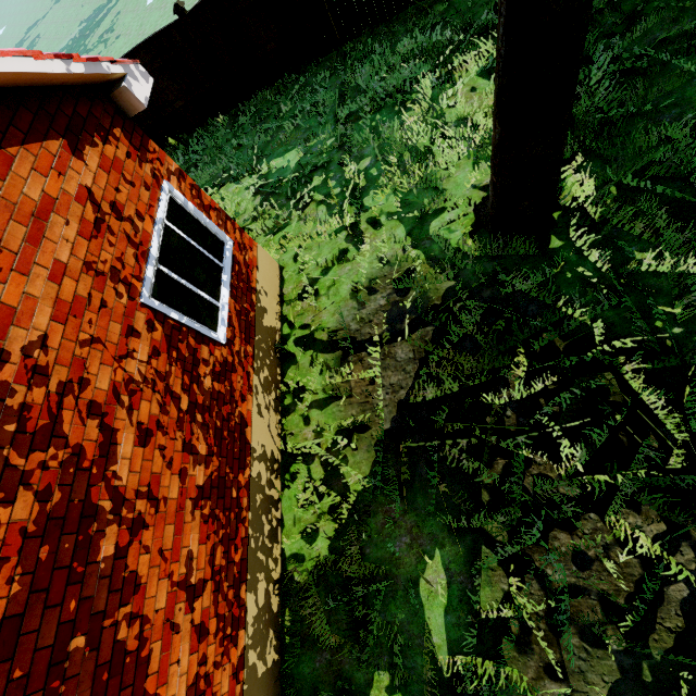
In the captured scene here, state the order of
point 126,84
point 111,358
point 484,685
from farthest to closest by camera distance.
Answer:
point 126,84 > point 484,685 > point 111,358

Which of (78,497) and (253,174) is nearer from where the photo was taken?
(78,497)

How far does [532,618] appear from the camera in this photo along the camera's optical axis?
12.7 feet

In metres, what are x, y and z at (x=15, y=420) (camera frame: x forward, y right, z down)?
(2.74, -2.62, 0.57)

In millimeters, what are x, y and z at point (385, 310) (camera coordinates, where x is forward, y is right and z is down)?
(6062, 654, -654)

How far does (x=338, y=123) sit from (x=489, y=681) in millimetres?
10058

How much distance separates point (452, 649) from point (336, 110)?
1055 centimetres

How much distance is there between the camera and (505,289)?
5.17m

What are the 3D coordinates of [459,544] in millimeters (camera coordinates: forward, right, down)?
(4406, 1411, 2485)

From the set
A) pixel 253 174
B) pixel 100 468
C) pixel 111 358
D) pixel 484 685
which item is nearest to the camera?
pixel 100 468

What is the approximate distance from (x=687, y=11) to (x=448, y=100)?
3855mm

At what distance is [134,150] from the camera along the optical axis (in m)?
4.52

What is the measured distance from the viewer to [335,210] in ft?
24.4

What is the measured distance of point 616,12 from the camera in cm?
634

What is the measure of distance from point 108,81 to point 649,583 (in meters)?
8.29

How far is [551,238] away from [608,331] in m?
1.67

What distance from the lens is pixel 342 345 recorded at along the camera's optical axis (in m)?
5.96

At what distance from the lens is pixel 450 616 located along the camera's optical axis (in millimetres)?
4180

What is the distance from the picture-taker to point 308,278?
23.2 ft

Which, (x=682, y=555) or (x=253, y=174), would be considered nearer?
(x=682, y=555)

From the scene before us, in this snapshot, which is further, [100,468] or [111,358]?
[111,358]

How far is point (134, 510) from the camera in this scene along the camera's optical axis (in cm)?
342

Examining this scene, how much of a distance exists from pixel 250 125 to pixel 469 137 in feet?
21.9
